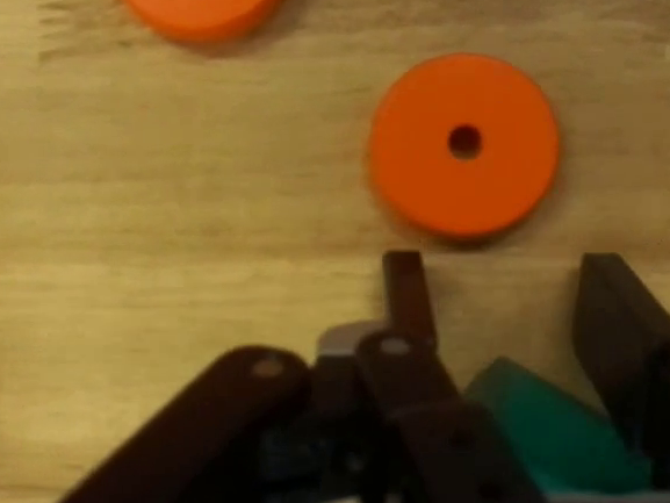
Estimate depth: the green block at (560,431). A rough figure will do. about 15 centimeters
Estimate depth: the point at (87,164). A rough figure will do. about 18 centimeters
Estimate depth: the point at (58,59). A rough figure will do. about 18 centimeters
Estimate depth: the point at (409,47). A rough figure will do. about 17 centimeters
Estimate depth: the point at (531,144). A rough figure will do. about 16 centimeters
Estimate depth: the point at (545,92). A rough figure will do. about 17 centimeters
